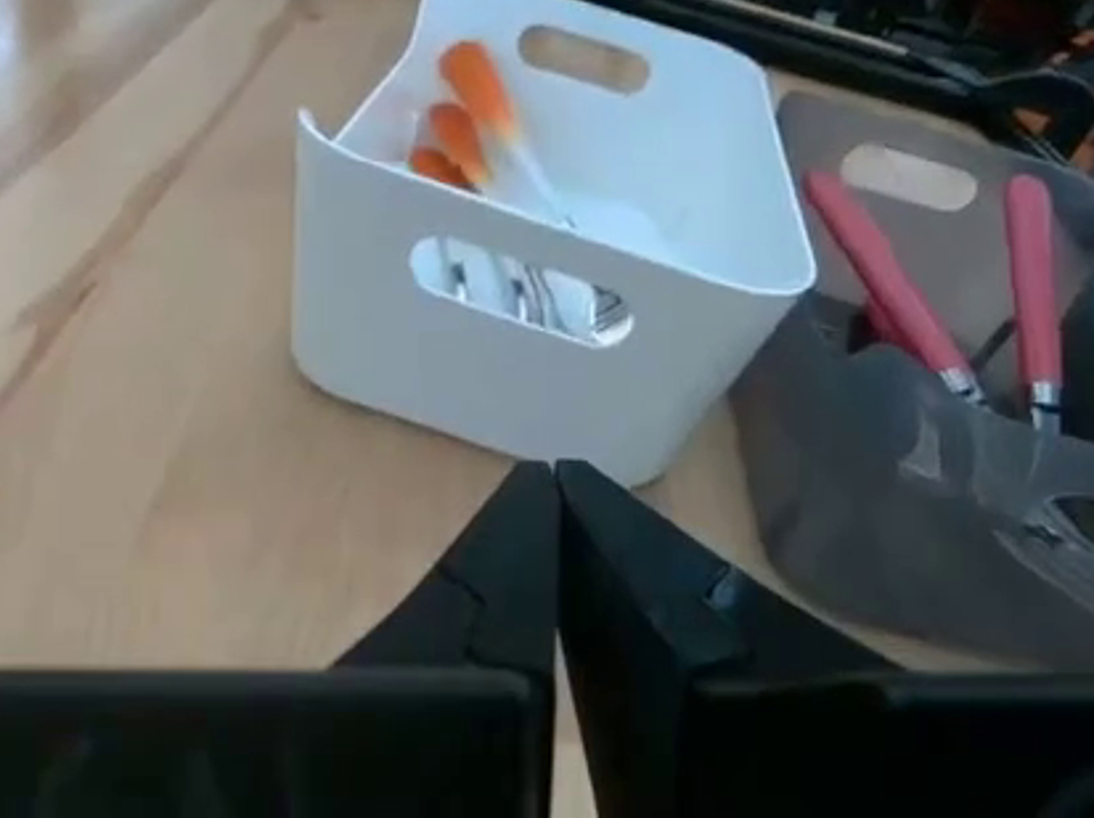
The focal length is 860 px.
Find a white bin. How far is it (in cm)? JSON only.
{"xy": [547, 395], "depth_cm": 22.9}
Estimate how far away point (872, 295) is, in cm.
31.0
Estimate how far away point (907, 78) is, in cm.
64.1
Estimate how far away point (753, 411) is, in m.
0.270
